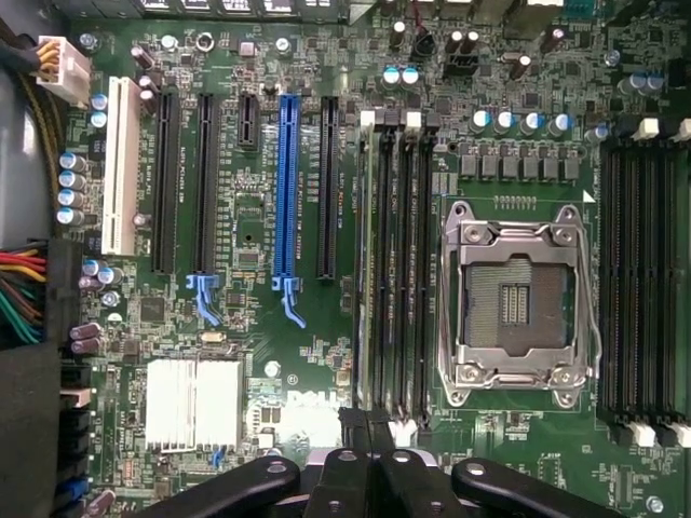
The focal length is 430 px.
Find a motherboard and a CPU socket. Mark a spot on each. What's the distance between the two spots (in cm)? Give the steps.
Motherboard: pixel (411, 209), depth: about 21.6 cm
CPU socket: pixel (516, 313), depth: about 21.3 cm
Difference in the image plane: about 7.4 cm
Depth difference = 21.6 - 21.3 = 0.3 cm
Distance = sqrt(difference in the image plane^2 + depth difference^2) = sqrt(7.4^2 + 0.3^2) = 7.4 cm
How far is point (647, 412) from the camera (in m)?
0.210
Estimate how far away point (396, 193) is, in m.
0.216
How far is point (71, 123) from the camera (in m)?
0.216
